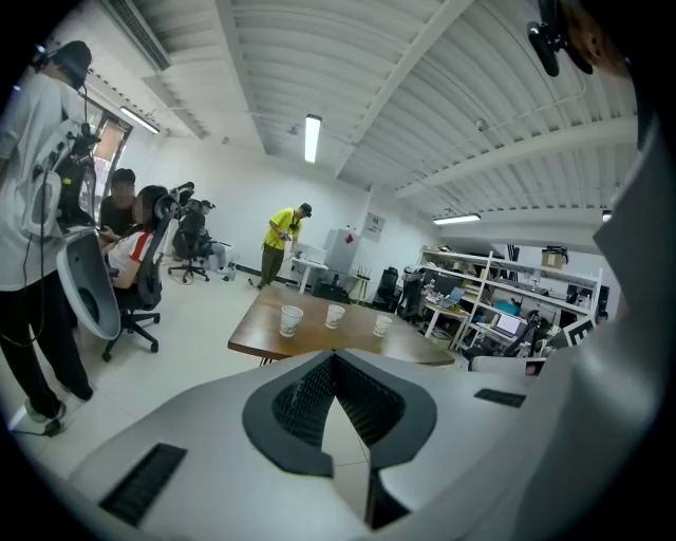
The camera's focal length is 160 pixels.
For this image, determine the depth of pixel <280, 278>.
Answer:
3.41 meters
Tell me if pixel <429, 283> is farther away than pixel <445, 181>. Yes or no?
Answer:
yes
I'm trying to tell which is farther from the camera, the yellow shirt near <278, 243> or the cups near <290, 320>.
Answer:
the yellow shirt
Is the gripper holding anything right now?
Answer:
No, the gripper isn't holding anything.
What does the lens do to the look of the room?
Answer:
It gives a curved fisheye view with dark corners
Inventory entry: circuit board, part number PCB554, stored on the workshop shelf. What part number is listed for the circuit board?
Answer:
PCB554
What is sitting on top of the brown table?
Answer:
Three paper cups
